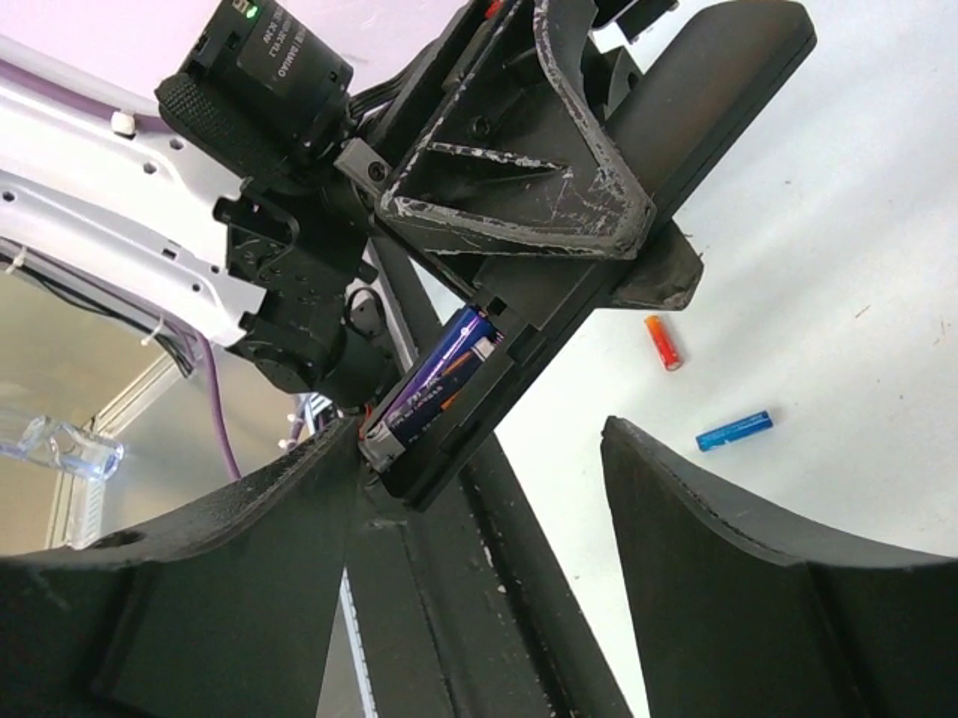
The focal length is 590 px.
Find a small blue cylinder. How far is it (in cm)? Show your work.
Pixel: (732, 431)
Edge pixels: (698, 444), (771, 417)
Span in the image = √((771 - 698)² + (444 - 417)²) = 78 px
Real span ≈ 4.3 cm
Distance from the camera = focal length · real span / span in the image = 590 · 4.3 / 78 = 32.5 cm
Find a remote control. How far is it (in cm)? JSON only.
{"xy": [716, 68], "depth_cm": 14.1}
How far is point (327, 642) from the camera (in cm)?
11.9
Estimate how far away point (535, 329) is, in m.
0.146
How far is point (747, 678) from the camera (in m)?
0.070
